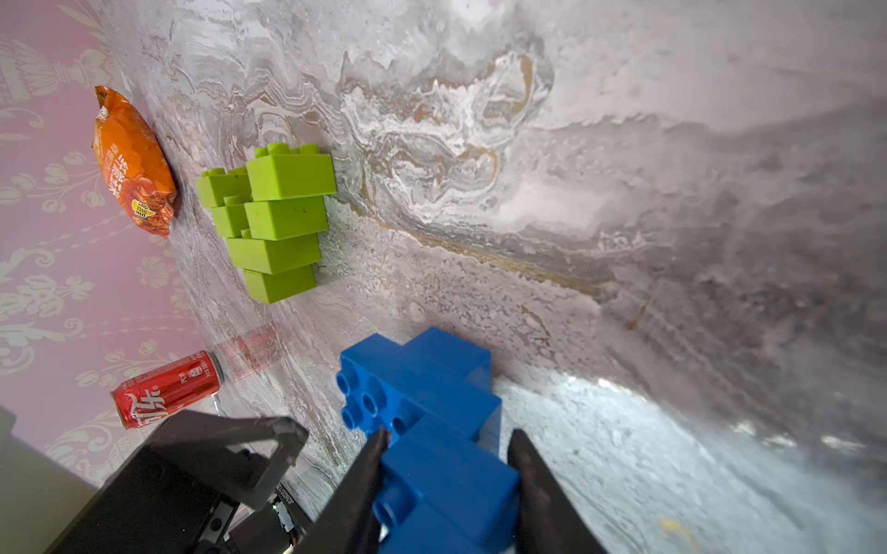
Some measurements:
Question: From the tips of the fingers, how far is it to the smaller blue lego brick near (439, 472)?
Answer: Distance is 0.8in.

